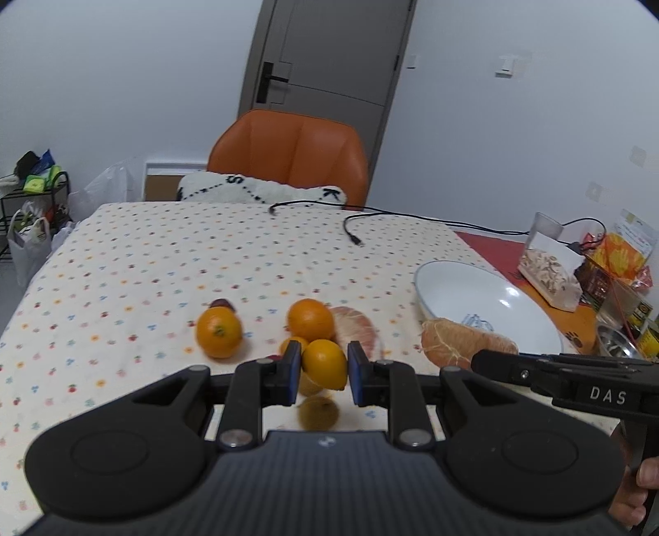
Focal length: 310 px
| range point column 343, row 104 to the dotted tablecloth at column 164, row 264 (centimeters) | 163.3 |
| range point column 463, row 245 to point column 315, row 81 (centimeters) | 138.8 |
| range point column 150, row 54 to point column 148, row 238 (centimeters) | 148.3 |
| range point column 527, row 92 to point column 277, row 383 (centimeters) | 127.1 |
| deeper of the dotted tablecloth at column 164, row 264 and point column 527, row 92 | point column 527, row 92 |
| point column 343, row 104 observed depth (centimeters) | 159.4 |
